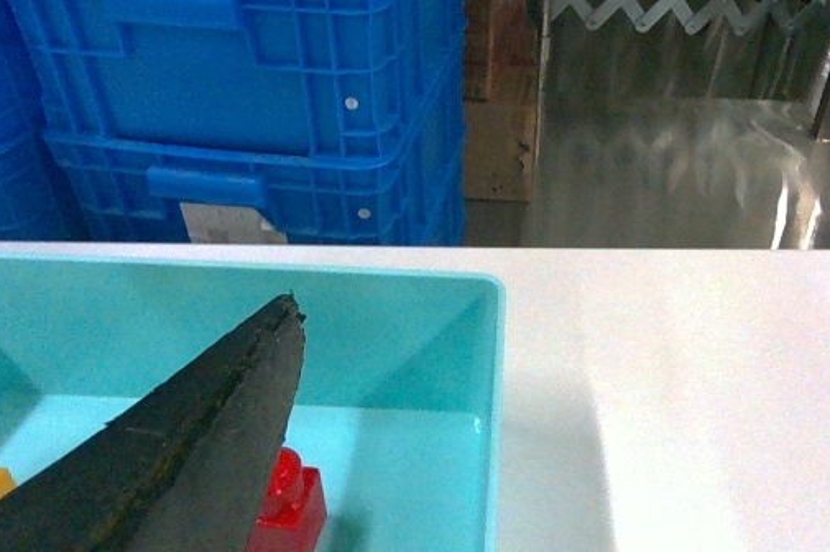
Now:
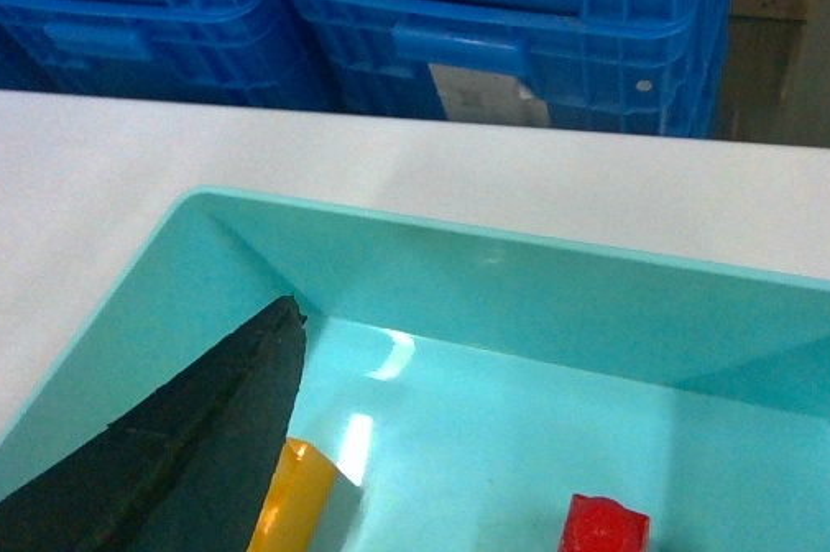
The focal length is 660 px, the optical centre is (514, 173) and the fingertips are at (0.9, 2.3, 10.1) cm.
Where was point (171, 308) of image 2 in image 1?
out of view
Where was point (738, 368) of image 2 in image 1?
[402, 372]
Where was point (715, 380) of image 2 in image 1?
[388, 389]
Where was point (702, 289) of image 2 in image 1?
[359, 290]
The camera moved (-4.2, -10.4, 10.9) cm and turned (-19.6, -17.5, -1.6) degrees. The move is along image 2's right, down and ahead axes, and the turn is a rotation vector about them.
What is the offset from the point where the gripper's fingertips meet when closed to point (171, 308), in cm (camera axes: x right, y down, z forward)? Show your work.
In image 1: out of view, so can't triangulate
Depth ≈ 29.9 cm
Right of the camera = (x − centre x) × depth ÷ focal length = (171 − 514) × 29.9 ÷ 660 = -15.5 cm
Down from the camera = (y − centre y) × depth ÷ focal length = (308 − 173) × 29.9 ÷ 660 = 6.1 cm
Offset = (right, down, depth) − fingertips = (-15.5, 6.1, 29.9) − (0.9, 2.3, 10.1) = (-16.4, 3.8, 19.8) cm
Would the fingertips close on that exact spot? no
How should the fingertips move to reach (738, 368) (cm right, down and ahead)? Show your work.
In image 1: (402, 372)
Lens distortion: small
With the camera's turn undone = (402, 372) rotated by (19.6, 17.5, 1.6) degrees = (605, 138)
Shift in y = 138 − 368 = -230 px
Pixels from centre = 138 − 173 = -35 px
Depth = (focal length × move down − pixels from centre × move ahead) ÷ shift = (660 × (-10.4) − (-35) × 10.9) ÷ (-230) = (-6864 − (-381.5)) ÷ (-230) = -6482.5 ÷ (-230) = 28.2 cm
Right of the camera = (x − centre x) × depth ÷ focal length = (738 − 514) × 28.2 ÷ 660 = 9.6 cm
Down from the camera = (y − centre y) × depth ÷ focal length = (368 − 173) × 28.2 ÷ 660 = 8.3 cm
Offset = (right, down, depth) − fingertips = (9.6, 8.3, 28.2) − (0.9, 2.3, 10.1) = (8.7, 6.0, 18.1) cm
Would the fingertips close on that exact spot? no
